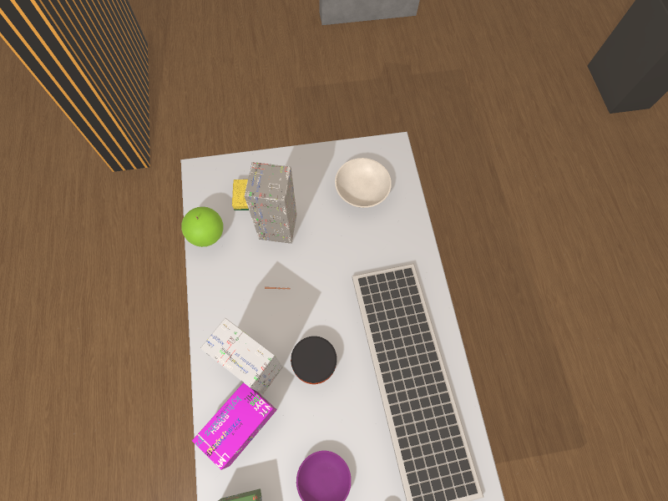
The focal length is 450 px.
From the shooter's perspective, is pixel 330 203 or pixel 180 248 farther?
pixel 180 248

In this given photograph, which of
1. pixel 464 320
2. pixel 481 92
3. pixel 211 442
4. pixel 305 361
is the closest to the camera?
pixel 211 442

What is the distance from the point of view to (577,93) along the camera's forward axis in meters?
2.135

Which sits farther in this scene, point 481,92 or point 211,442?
point 481,92

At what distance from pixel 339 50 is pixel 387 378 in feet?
6.000

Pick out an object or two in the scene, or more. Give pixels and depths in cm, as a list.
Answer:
- can [313, 360]: 82.1 cm
- keyboard [415, 388]: 82.8 cm
- bowl [323, 478]: 77.9 cm
- box [234, 426]: 74.1 cm

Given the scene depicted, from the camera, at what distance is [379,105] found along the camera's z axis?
2.081m

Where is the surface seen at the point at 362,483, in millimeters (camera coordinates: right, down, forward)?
(50, 406, 781)

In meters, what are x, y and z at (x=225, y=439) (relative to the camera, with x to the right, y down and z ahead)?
(-0.178, 0.309, 0.733)

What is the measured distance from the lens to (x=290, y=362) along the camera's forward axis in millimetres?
822

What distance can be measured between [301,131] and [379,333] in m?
1.371

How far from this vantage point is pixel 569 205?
6.280ft

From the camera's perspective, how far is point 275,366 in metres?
0.767

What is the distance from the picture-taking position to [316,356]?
0.823m

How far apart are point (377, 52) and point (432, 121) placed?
1.543ft

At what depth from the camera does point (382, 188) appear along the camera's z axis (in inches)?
38.68

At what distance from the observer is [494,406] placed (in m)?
1.612

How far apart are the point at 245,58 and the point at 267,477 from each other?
1.938 metres
